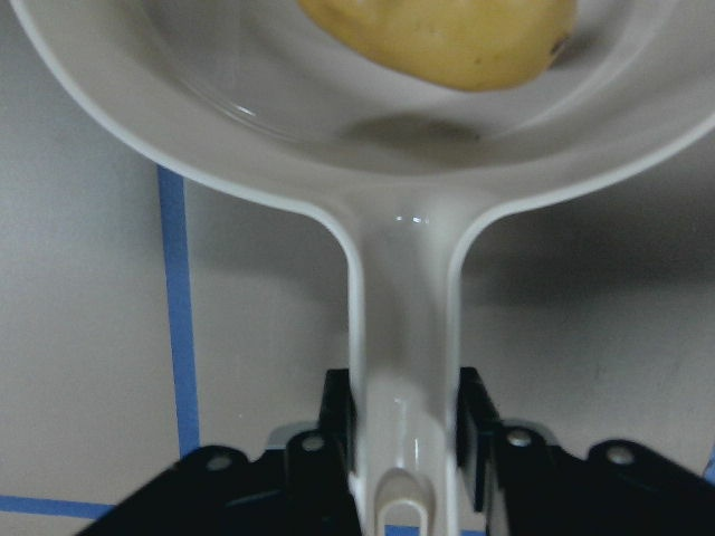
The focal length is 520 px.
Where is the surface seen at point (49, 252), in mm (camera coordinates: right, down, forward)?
(-129, -6, 211)

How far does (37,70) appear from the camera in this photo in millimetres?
190

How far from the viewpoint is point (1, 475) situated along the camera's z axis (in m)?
0.247

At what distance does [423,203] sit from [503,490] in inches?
3.31

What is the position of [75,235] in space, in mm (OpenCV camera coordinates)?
(-116, -13, 209)

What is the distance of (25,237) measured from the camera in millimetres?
210

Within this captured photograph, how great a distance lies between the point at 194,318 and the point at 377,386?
0.324 feet

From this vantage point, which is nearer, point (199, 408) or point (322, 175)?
point (322, 175)

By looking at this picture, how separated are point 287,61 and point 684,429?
0.728 feet

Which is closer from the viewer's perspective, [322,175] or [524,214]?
[322,175]

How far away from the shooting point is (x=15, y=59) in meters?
0.189

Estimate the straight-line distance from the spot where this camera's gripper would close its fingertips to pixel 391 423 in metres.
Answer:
0.010

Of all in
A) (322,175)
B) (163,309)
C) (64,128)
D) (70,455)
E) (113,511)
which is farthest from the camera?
(70,455)

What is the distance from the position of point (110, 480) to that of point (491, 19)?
0.252 metres

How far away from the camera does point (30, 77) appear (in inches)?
7.51

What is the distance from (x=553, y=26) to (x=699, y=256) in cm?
10.8

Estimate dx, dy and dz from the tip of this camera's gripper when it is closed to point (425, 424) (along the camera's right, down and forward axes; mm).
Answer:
(6, 9, -3)

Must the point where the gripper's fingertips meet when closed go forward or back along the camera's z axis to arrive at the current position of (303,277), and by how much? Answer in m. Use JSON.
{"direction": "forward", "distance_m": 0.051}

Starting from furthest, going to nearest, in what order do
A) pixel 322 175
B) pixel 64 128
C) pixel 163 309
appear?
pixel 163 309
pixel 64 128
pixel 322 175

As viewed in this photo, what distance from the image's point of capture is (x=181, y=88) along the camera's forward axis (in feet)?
0.589

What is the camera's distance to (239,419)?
232mm

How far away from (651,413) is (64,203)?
0.258 metres

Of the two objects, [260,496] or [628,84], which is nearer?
[260,496]

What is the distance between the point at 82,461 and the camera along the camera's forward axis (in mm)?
243

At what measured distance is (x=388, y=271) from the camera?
0.507ft

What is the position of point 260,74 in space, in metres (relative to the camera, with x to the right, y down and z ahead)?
(-0.037, -0.067, 0.182)

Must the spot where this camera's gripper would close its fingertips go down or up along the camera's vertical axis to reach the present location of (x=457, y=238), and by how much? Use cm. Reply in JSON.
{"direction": "up", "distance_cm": 4.7}
